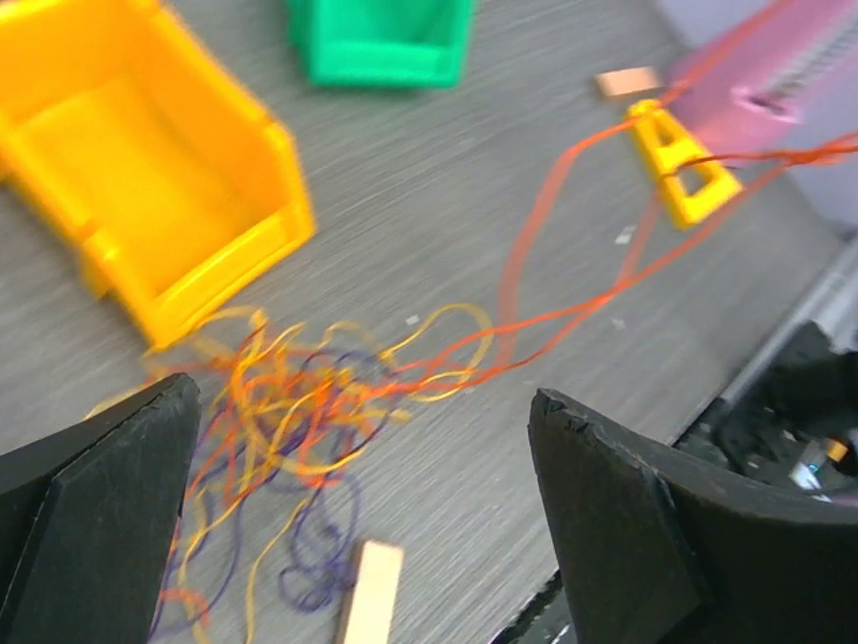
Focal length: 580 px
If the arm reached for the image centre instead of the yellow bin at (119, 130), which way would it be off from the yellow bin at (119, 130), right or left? right
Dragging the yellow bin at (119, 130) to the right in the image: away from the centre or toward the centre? toward the centre
